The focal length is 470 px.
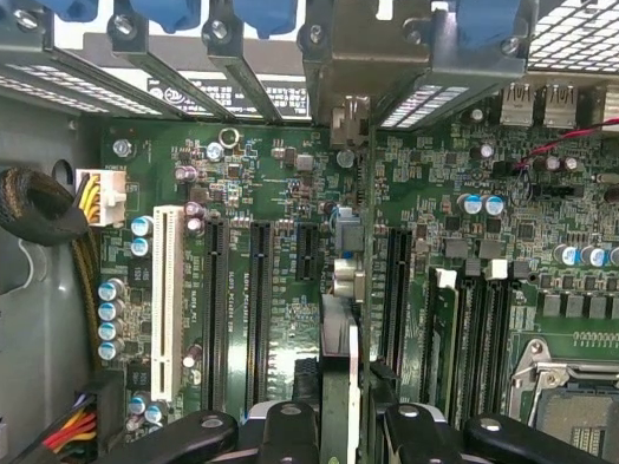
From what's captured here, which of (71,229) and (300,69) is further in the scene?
(71,229)

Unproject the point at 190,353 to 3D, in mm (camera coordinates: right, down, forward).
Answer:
(-53, 55, 210)

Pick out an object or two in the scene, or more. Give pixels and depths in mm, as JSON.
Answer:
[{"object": "gpu", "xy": [343, 335], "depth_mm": 138}, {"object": "processor socket", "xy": [592, 413], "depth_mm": 213}]

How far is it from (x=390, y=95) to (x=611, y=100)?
0.106 m

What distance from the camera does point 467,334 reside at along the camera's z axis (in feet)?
0.694

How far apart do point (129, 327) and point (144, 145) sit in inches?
3.26

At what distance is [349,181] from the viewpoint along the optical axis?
208mm

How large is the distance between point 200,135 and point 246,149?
0.070ft

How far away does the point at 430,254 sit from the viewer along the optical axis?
0.686ft

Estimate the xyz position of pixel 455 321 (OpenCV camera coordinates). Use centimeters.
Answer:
(6.4, 3.9, 20.1)

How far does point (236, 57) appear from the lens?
0.101 metres

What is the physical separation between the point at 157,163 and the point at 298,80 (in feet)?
0.339

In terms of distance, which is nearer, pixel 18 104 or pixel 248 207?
pixel 18 104

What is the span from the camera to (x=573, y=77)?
171 millimetres

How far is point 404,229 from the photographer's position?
0.208 metres

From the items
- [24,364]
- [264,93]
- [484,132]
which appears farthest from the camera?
[484,132]

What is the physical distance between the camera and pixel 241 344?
0.703ft

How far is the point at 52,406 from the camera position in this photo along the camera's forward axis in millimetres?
194
